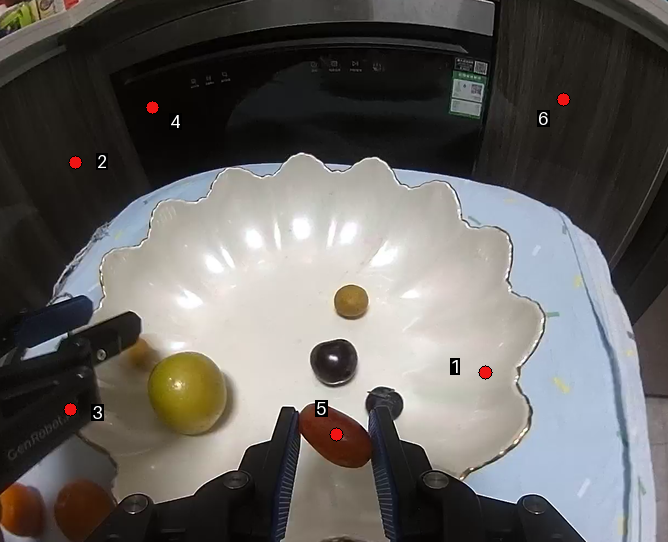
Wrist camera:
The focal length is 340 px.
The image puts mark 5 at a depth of 0.100 m.
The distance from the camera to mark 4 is 0.461 m.
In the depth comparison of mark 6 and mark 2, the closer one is mark 6.
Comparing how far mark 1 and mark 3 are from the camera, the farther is mark 1.
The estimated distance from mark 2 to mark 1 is 0.636 m.
